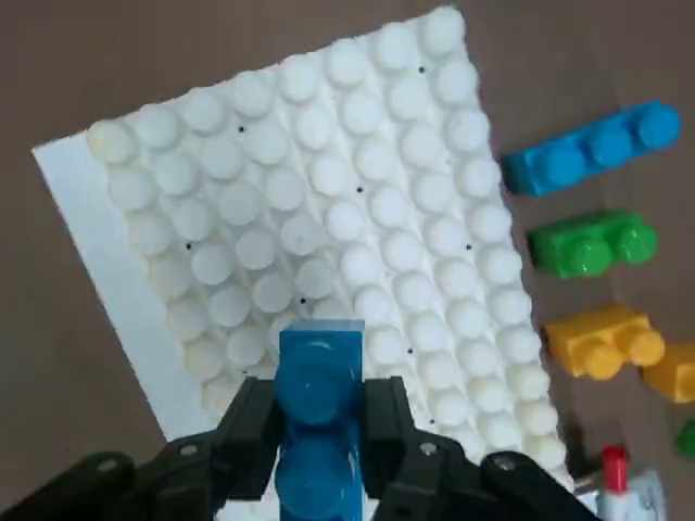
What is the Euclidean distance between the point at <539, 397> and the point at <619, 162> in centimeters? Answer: 17.5cm
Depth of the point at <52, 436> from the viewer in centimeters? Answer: 32.9cm from the camera.
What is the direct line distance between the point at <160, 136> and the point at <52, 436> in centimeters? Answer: Somewhere around 25.5cm.
